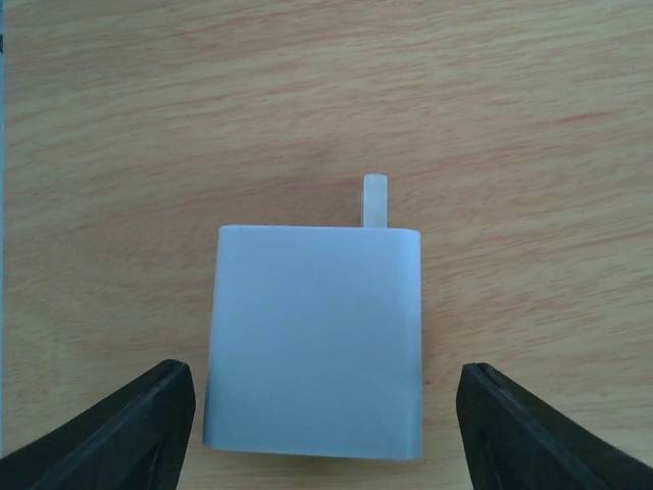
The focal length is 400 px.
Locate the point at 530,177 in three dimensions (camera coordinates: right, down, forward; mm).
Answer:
(63, -20, 121)

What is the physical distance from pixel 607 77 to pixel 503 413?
4.43 inches

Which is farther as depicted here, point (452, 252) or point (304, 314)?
point (452, 252)

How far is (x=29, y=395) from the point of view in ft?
0.386

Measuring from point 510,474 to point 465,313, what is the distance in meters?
0.044

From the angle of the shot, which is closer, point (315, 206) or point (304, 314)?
point (304, 314)

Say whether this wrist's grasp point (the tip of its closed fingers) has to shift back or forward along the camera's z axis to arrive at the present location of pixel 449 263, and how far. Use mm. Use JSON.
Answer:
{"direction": "forward", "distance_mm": 22}

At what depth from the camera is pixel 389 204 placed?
12.2 centimetres

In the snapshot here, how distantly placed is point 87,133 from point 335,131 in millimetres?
83

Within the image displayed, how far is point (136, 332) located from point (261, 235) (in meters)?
0.057

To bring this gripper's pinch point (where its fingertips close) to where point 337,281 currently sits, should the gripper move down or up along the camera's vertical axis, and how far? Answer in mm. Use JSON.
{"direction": "up", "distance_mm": 25}

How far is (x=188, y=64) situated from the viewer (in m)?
0.135

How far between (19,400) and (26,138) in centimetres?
8.4

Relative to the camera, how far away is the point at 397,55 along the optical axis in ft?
0.430

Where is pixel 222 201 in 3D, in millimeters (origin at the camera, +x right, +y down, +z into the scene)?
(-31, -13, 125)

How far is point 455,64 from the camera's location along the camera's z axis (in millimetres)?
129

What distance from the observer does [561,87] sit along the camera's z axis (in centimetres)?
12.6

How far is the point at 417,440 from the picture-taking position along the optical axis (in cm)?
8.5

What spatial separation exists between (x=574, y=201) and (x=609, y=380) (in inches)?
2.02

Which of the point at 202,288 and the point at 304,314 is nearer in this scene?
the point at 304,314

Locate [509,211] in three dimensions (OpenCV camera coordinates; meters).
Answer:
(0.056, -0.009, 0.119)

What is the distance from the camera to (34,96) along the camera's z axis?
136mm

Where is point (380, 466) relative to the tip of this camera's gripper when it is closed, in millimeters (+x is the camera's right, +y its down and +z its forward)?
(15, 27, 13)

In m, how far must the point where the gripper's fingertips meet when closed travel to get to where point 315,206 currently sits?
0.053

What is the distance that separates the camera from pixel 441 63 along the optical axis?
13.0 cm
